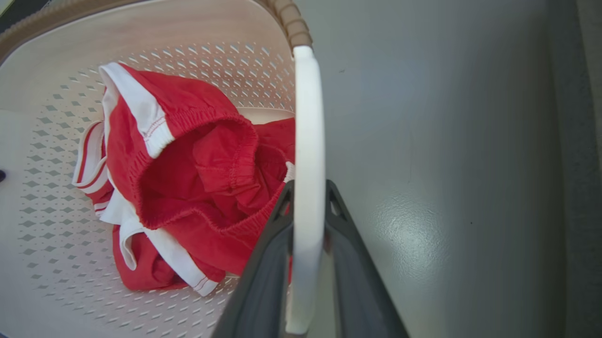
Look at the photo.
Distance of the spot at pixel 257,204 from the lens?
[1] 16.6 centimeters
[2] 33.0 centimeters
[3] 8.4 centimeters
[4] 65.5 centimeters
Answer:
[1]
